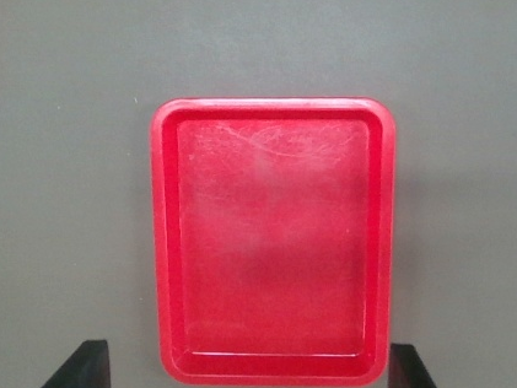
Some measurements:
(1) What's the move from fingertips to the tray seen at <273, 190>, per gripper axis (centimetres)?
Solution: Right: 0 centimetres; up: 0 centimetres; forward: 39 centimetres
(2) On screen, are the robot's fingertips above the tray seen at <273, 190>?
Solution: No
